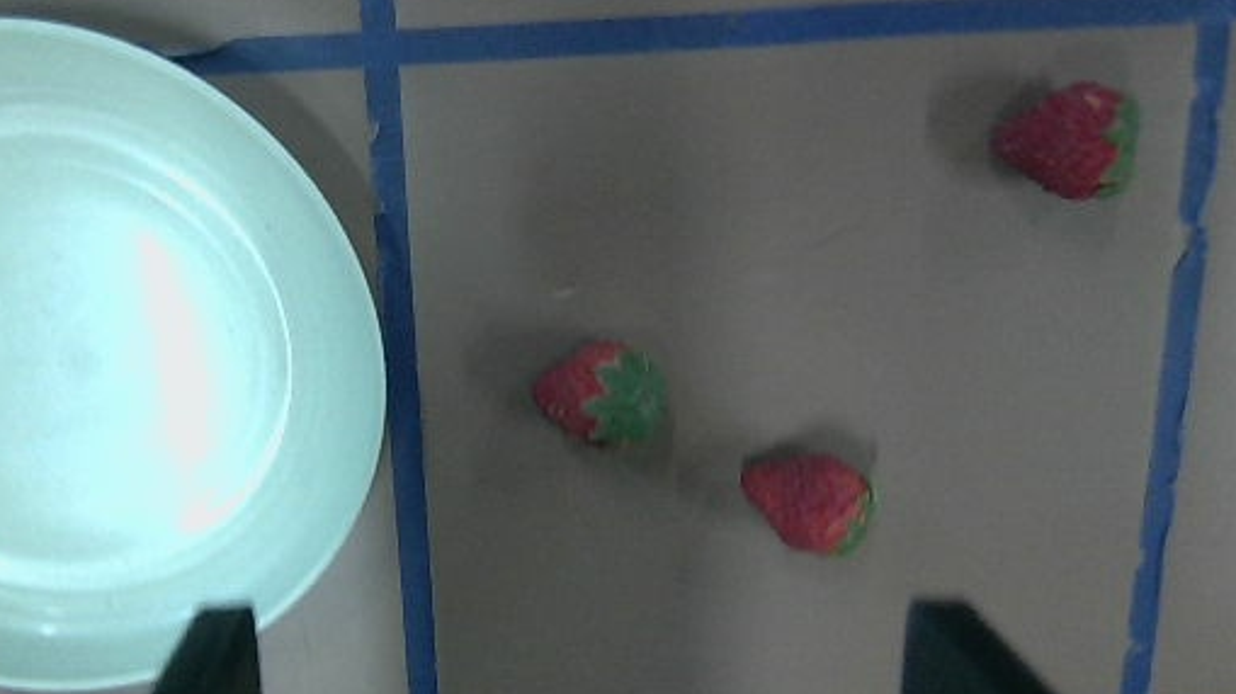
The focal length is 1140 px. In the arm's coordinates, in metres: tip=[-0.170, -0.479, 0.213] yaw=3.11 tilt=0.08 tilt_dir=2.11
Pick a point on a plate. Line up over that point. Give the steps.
Plate: at (44, 389)
Spot straight below the gripper: (523, 326)
Gap right in the picture: about -0.143 m
Gap up in the picture: about -0.016 m
Picture right, in the arm's axes = (cos(yaw), sin(yaw)) = (cos(3.11), sin(3.11)) = (-1.000, 0.032)
Picture up, in the arm's axes = (-sin(yaw), cos(yaw)) = (-0.032, -1.000)
Move = gap right * picture right + gap up * picture up = -0.143 * (-1.000, 0.032) + (-0.016) * (-0.032, -1.000) = (0.144, 0.011) m
Target = tip + move = (-0.170, -0.479) + (0.144, 0.011) = (-0.026, -0.468) m
Length of the move = sqrt(0.144^2 + 0.011^2) = 0.144 m
Lined up before the move (within 0.02 m)? 0.144 >= 0.02, so no
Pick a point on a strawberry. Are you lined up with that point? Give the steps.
Strawberry: at (605, 394)
Spot straight below the gripper: (523, 326)
Gap right in the picture: about 0.021 m
Gap up in the picture: about -0.013 m
Picture right, in the arm's axes = (cos(yaw), sin(yaw)) = (cos(3.11), sin(3.11)) = (-1.000, 0.032)
Picture up, in the arm's axes = (-sin(yaw), cos(yaw)) = (-0.032, -1.000)
Move = gap right * picture right + gap up * picture up = 0.021 * (-1.000, 0.032) + (-0.013) * (-0.032, -1.000) = (-0.021, 0.014) m
Target = tip + move = (-0.170, -0.479) + (-0.021, 0.014) = (-0.191, -0.465) m
Length of the move = sqrt((-0.021)^2 + 0.014^2) = 0.025 m
Lined up (within 0.02 m)? 0.025 >= 0.02, so no
